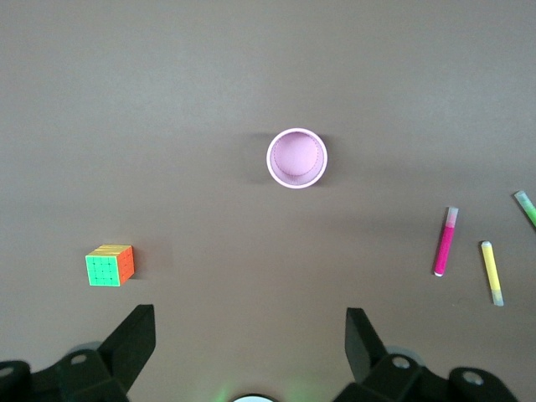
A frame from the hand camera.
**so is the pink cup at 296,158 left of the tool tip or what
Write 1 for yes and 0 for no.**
0

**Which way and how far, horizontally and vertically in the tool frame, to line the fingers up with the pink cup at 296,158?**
It's 57 mm to the right and 107 mm up.

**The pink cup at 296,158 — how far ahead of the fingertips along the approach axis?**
423 mm or so.

